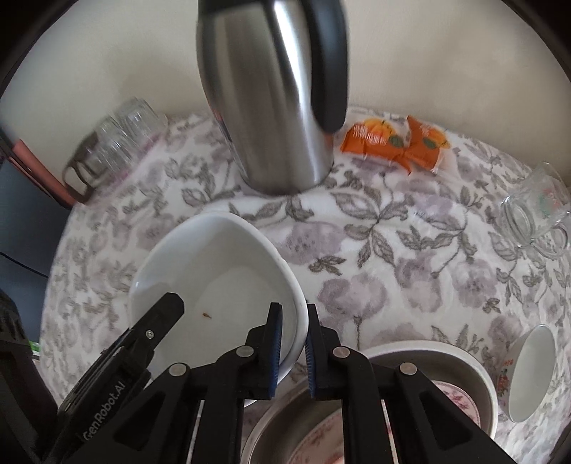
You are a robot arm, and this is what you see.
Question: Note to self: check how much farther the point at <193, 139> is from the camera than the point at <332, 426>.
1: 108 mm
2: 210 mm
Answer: 2

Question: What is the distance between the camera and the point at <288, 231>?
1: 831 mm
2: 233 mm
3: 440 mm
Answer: 2

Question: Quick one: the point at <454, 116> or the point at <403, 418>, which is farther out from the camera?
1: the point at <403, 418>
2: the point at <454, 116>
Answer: 2

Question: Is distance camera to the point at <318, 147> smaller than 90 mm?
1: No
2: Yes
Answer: 1

